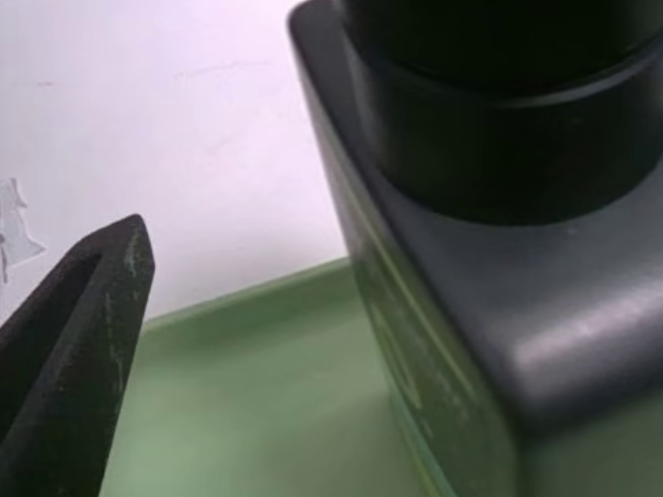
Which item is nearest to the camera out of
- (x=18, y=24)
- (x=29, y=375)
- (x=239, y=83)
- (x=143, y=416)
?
(x=29, y=375)

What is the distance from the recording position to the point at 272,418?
0.191 m

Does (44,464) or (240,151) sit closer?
(44,464)

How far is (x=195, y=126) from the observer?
0.845ft

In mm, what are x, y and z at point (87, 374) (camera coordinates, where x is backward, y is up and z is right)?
(-100, -14, -27)

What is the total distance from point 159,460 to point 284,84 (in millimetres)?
120

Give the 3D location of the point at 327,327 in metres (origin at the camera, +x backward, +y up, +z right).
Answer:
(-0.202, -0.018, -0.001)

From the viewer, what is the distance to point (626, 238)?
8.0 cm

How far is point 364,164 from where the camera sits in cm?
9.2

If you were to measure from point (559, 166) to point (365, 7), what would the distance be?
2.2cm

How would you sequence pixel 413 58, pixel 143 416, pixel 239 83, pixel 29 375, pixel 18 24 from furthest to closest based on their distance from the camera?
1. pixel 18 24
2. pixel 239 83
3. pixel 143 416
4. pixel 29 375
5. pixel 413 58

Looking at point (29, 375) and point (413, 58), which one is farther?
point (29, 375)

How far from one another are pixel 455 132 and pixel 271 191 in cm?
16.3

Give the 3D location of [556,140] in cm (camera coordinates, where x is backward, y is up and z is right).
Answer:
(-7.4, 0.9, 1.9)

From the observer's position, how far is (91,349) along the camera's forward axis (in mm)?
103

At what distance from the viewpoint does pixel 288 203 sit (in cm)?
23.2

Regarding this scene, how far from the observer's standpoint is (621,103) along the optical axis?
0.238ft

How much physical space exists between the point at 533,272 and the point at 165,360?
0.135m

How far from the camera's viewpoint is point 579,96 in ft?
0.232

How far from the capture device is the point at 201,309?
0.655 ft

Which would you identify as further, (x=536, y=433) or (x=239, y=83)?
(x=239, y=83)

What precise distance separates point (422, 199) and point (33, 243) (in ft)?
0.576
